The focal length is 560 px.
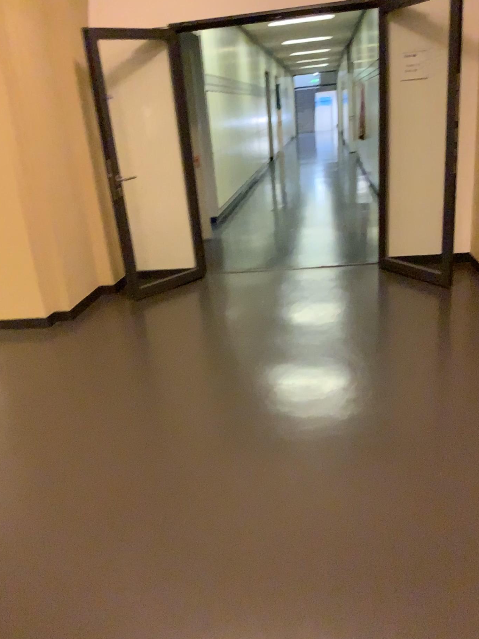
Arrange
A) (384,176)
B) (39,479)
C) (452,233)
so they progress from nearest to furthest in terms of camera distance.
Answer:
1. (39,479)
2. (452,233)
3. (384,176)

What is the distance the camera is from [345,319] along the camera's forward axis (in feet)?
13.2

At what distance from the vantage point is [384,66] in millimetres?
4591

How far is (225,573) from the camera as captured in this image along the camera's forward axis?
1.92 m

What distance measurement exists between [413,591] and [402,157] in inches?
150

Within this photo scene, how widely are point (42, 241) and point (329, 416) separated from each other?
2683mm

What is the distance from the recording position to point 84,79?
15.2ft

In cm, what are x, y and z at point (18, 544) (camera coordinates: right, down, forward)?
(-85, 87, 215)

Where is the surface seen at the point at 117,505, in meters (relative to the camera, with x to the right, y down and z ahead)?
(-0.51, 0.77, 2.33)

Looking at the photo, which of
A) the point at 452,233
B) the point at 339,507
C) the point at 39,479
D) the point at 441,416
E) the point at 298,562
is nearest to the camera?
the point at 298,562

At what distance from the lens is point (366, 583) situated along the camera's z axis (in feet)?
6.02

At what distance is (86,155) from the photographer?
4.73 metres

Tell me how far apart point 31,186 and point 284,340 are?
2208 millimetres

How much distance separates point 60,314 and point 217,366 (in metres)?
1.79

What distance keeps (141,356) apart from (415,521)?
7.21 ft

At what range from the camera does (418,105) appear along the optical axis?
4.59 m

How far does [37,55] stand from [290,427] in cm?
336

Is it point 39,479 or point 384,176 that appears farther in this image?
point 384,176

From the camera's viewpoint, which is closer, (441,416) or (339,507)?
(339,507)

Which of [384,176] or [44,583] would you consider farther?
[384,176]

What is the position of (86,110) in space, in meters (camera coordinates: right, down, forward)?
(-1.28, -1.75, 4.65)

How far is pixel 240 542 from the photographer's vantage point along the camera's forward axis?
2.06 metres

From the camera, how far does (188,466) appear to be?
8.34 feet
